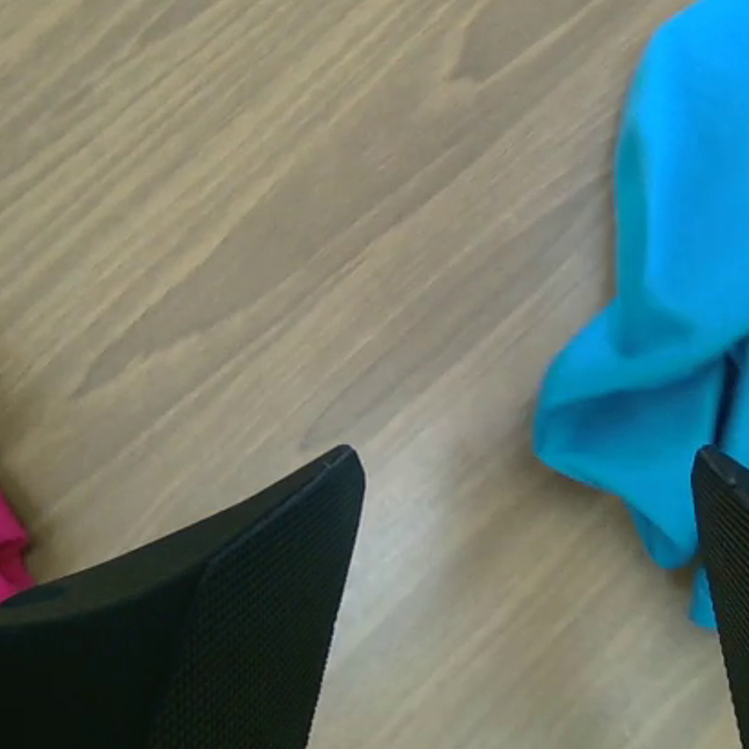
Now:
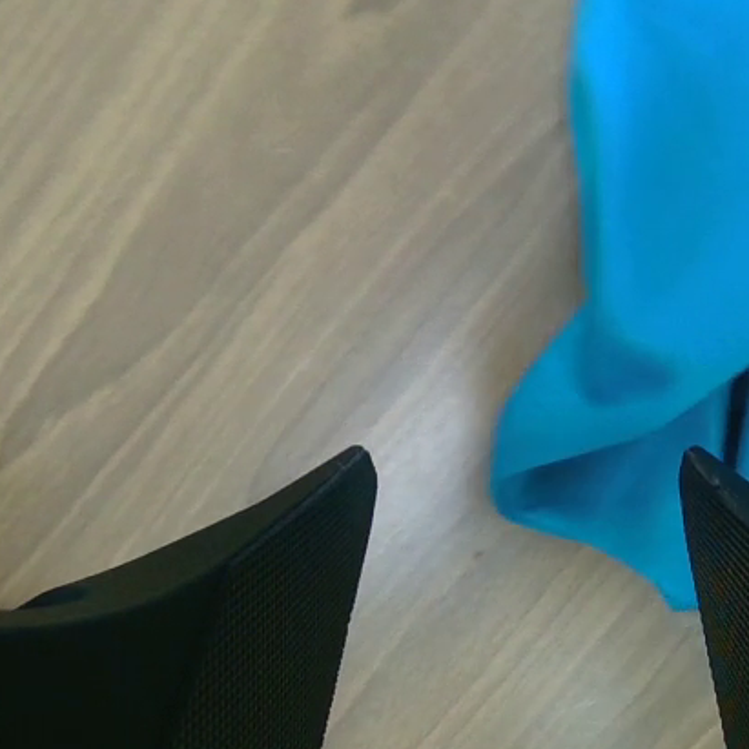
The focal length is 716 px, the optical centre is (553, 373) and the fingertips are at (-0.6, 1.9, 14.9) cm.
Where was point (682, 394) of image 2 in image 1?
[697, 346]
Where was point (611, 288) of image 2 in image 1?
[652, 269]
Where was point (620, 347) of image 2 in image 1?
[653, 312]
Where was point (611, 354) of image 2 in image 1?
[644, 320]
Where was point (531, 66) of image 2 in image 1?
[587, 133]
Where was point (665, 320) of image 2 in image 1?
[689, 293]
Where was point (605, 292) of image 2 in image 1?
[647, 272]
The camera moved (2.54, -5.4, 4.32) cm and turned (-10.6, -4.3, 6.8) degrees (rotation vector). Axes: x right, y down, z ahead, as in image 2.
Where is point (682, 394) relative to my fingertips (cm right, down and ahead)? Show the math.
Match in image 1: (697, 346)
Lens distortion: small
Without the rotation = (697, 346) rotated by (10.6, 4.3, -6.8) degrees = (746, 188)
Shift in y = 188 − 394 = -206 px
Pixels from centre = 188 − 373 = -185 px
Depth = (focal length × move down − pixels from centre × move ahead) ÷ shift = (716 × (-5.4) − (-185) × 4.32) ÷ (-206) = (-3866.4 − (-799.2)) ÷ (-206) = -3067.2 ÷ (-206) = 14.9 cm
Right of the camera = (x − centre x) × depth ÷ focal length = (682 − 553) × 14.9 ÷ 716 = 2.7 cm
Down from the camera = (y − centre y) × depth ÷ focal length = (394 − 373) × 14.9 ÷ 716 = 0.4 cm
From the fingertips = (right, down, depth) − fingertips = (2.7, 0.4, 14.9) − (-0.6, 1.9, 14.9) = (3.3, -1.5, 0.0) cm
If I closed now, would that point be between the fingertips? maybe
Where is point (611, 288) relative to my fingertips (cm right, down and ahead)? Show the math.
Match in image 1: (652, 269)
Lens distortion: small
Without the rotation = (652, 269) rotated by (10.6, 4.3, -6.8) degrees = (691, 111)
Shift in y = 111 − 288 = -177 px
Pixels from centre = 111 − 373 = -262 px
Depth = (focal length × move down − pixels from centre × move ahead) ÷ shift = (716 × (-5.4) − (-262) × 4.32) ÷ (-177) = (-3866.4 − (-1131.84)) ÷ (-177) = -2734.56 ÷ (-177) = 15.4 cm
Right of the camera = (x − centre x) × depth ÷ focal length = (611 − 553) × 15.4 ÷ 716 = 1.2 cm
Down from the camera = (y − centre y) × depth ÷ focal length = (288 − 373) × 15.4 ÷ 716 = -1.8 cm
From the fingertips = (right, down, depth) − fingertips = (1.2, -1.8, 15.4) − (-0.6, 1.9, 14.9) = (1.8, -3.7, 0.5) cm
If I closed now, would that point be between the fingertips? no
